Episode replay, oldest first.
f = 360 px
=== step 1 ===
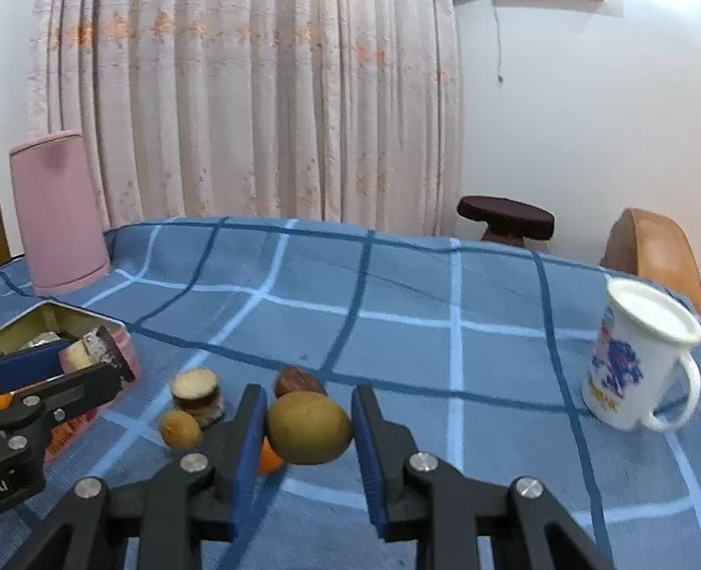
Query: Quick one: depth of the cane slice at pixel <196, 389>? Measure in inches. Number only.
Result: 8
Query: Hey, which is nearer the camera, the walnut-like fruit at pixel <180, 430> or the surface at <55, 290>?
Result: walnut-like fruit at pixel <180, 430>
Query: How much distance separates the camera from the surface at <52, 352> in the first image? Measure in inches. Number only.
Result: 5
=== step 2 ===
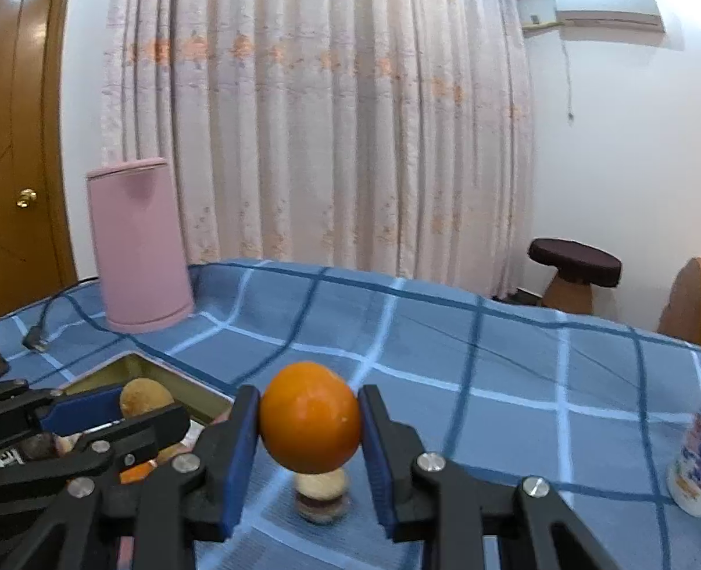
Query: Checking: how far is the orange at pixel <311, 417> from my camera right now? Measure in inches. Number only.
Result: 4
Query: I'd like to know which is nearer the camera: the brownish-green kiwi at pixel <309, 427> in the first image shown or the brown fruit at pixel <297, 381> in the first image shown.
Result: brownish-green kiwi
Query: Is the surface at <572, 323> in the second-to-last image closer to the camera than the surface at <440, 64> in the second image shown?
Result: Yes
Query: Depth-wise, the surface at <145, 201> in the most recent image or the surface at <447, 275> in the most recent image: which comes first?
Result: surface at <145, 201> in the most recent image
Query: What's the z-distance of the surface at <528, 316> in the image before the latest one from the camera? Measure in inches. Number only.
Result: 13
